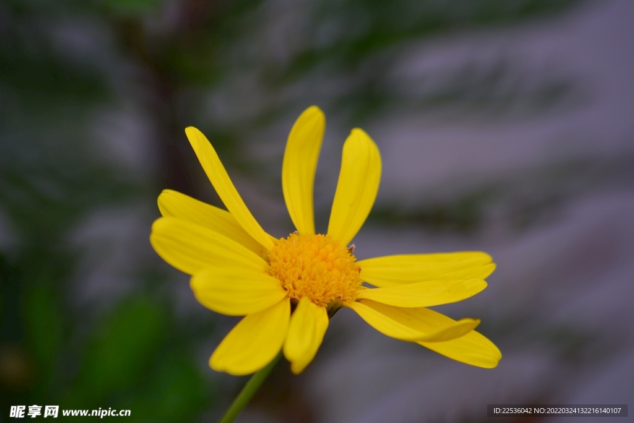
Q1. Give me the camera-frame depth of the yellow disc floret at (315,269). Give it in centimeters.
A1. That's 10.8 cm.

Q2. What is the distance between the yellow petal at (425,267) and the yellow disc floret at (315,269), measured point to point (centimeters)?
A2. Straight line: 2.1 cm.

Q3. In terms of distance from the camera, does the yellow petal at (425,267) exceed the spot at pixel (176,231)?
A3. yep

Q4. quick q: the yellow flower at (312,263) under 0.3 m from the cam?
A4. yep

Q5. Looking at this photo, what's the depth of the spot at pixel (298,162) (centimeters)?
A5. Its depth is about 11.8 cm.

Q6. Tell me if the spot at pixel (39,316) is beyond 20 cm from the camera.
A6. nope

